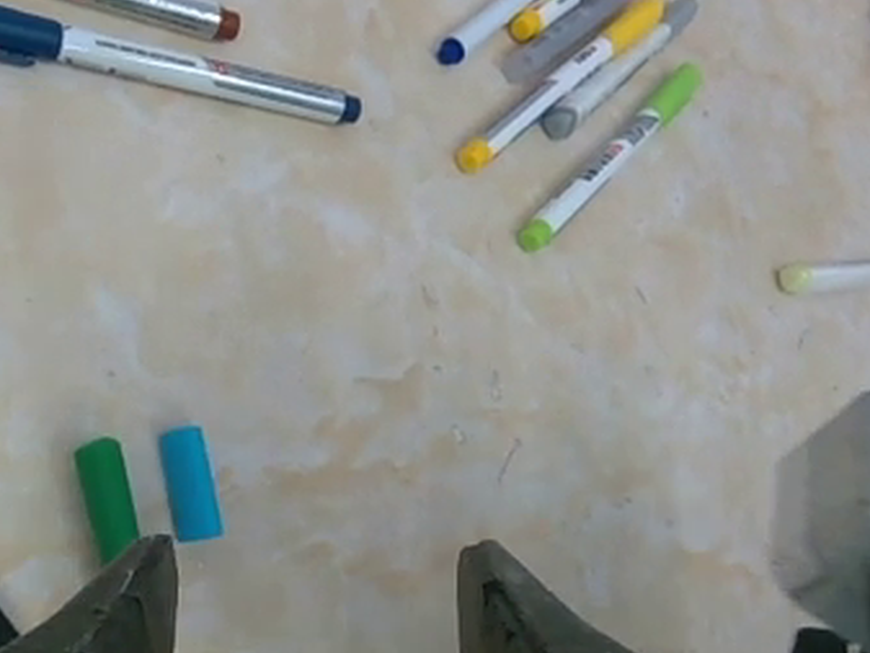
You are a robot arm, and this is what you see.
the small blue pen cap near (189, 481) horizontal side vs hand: left
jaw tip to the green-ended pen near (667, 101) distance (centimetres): 34.3
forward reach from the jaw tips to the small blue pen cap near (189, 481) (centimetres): 8.3
